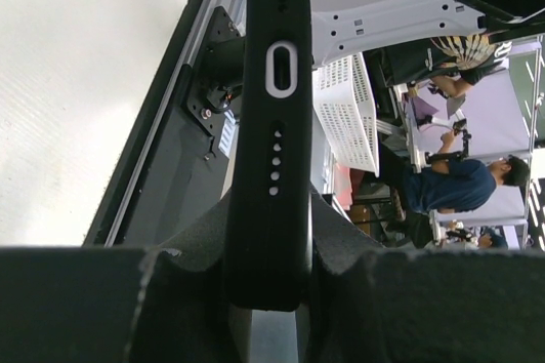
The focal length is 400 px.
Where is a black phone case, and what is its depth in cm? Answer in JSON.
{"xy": [268, 248], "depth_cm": 6.2}
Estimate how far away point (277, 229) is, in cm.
6.3
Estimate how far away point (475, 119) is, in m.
3.841
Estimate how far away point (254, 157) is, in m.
0.067
